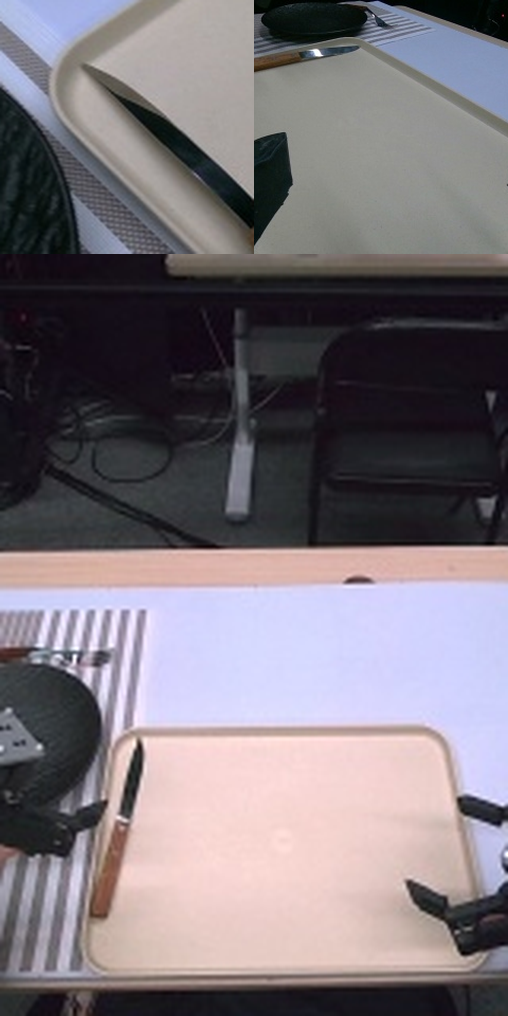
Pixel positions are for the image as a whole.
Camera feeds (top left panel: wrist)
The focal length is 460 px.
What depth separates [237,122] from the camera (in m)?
0.198

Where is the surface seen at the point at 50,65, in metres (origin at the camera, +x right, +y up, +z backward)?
(-0.036, 0.029, -0.225)

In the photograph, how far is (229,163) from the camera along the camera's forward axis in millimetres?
188

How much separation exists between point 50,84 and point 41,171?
0.045 m

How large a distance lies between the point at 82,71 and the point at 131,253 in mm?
87

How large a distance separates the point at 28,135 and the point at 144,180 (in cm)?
4.8

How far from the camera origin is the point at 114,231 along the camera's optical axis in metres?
0.178

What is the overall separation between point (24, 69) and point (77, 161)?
5.7cm

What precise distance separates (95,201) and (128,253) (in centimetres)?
2.5

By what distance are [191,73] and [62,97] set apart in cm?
5.9

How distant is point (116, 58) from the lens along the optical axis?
220mm

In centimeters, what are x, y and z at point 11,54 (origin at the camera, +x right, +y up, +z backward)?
(-5.5, 3.5, -22.9)

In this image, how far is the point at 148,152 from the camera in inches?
7.58

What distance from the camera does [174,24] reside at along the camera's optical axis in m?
0.231

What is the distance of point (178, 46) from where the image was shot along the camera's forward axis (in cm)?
22.3

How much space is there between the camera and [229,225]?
0.569ft

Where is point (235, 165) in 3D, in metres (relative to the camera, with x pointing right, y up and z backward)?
(0.045, -0.016, -0.187)

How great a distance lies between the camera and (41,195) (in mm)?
166
